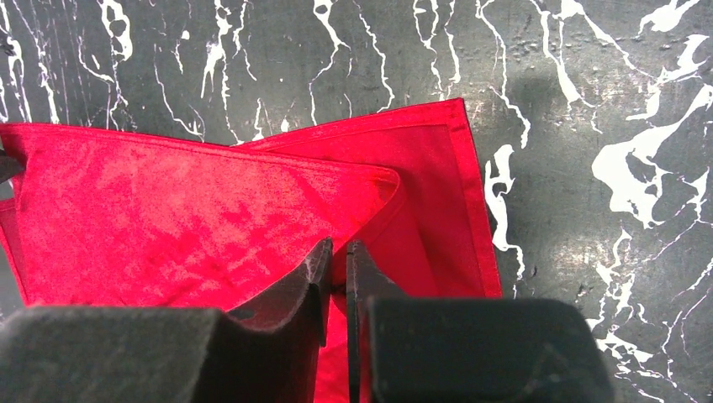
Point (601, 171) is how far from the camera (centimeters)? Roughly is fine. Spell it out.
sixteen centimetres

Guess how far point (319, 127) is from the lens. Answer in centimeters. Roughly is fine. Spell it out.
twenty-one centimetres

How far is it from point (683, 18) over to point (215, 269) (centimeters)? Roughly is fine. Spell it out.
twenty-eight centimetres

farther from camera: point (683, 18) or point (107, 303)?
point (107, 303)

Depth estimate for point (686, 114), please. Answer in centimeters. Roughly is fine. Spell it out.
fourteen centimetres

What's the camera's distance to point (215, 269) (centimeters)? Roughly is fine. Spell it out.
twenty-six centimetres

